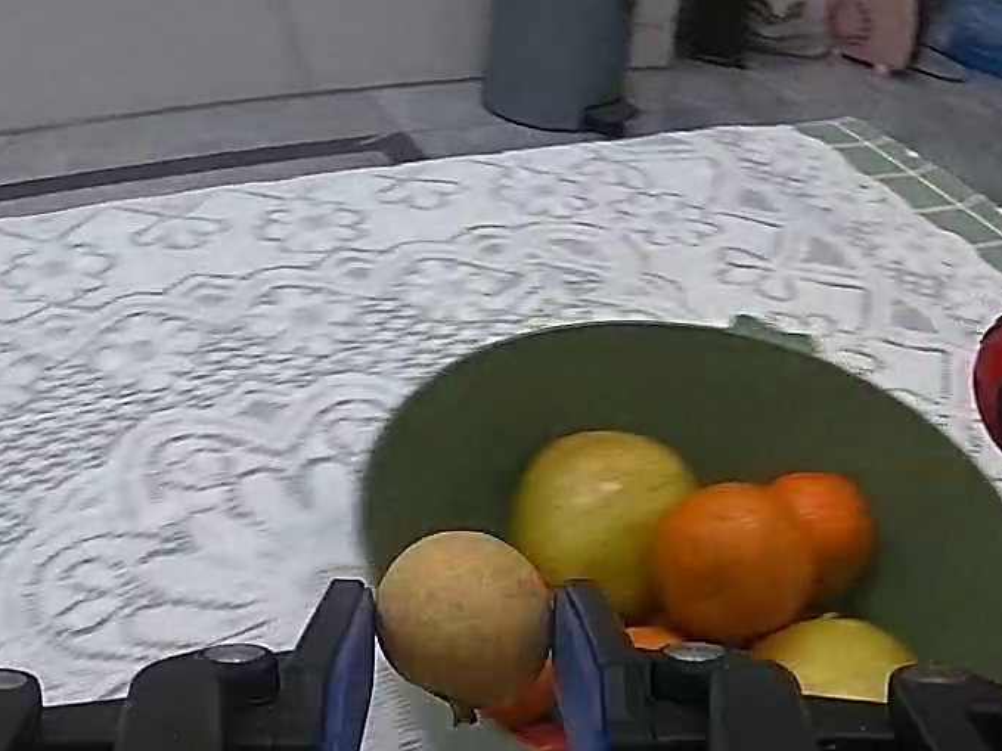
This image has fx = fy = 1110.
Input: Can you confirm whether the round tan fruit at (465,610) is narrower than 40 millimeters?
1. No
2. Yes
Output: 2
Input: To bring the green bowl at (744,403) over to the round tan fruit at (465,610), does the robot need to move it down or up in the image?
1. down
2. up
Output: 1
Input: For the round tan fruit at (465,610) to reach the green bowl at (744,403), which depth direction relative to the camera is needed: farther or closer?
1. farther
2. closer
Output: 1
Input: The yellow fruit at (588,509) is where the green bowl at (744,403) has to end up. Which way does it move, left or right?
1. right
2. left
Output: 2
